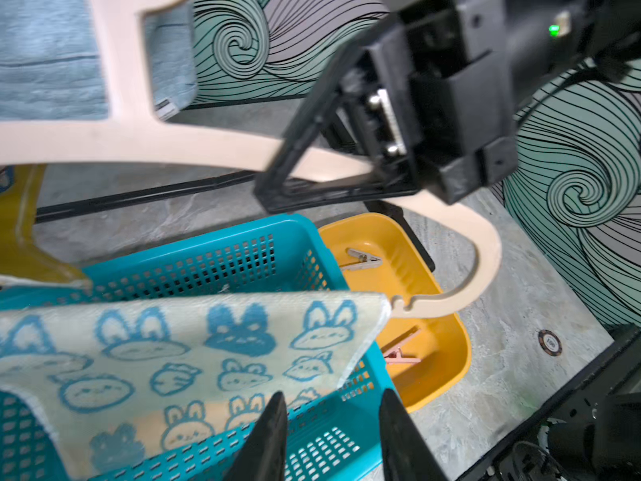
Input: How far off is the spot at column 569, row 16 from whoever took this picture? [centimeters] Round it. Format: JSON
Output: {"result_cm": 9}
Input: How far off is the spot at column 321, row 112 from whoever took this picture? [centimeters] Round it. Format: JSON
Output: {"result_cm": 11}
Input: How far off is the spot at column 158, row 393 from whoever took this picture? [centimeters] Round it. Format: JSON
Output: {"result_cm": 21}
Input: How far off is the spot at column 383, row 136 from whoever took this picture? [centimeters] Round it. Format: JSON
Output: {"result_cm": 12}
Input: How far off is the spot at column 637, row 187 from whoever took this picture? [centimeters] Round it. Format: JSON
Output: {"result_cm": 43}
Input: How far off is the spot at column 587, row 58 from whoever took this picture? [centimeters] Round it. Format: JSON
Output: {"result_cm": 10}
